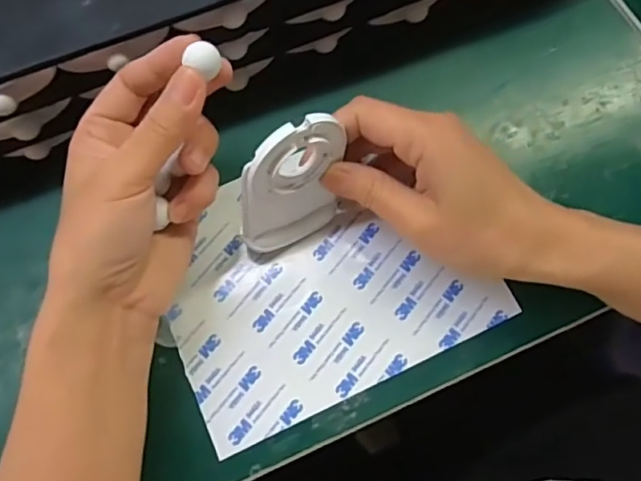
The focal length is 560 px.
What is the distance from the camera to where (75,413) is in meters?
0.238

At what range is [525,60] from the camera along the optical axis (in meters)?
0.359

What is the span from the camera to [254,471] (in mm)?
286

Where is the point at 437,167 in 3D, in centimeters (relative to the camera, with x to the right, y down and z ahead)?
(5.3, -3.4, 26.2)

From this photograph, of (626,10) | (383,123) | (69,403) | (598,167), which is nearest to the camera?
(69,403)

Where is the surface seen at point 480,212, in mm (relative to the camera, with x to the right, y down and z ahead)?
(71, -14, 259)

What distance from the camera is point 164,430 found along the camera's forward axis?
0.290m

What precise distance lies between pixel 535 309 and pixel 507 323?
0.016 m

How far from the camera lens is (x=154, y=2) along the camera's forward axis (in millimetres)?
265

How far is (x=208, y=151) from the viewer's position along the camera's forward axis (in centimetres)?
26.0

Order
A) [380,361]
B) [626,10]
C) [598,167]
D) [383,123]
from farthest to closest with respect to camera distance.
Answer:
[626,10] → [598,167] → [380,361] → [383,123]

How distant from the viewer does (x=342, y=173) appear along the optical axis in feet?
0.929

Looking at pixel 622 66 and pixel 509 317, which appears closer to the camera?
pixel 509 317

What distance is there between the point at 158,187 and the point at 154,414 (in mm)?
117

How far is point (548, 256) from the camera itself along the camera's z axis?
0.863 feet

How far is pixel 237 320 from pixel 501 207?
0.483ft

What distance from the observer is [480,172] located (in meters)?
0.259

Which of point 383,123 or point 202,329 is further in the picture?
point 202,329

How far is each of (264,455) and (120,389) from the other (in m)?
0.082

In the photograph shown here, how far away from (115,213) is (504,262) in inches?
6.83

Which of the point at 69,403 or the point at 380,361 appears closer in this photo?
the point at 69,403

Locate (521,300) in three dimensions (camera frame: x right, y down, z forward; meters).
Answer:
(0.106, 0.031, 0.310)

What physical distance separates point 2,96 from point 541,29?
0.324 metres
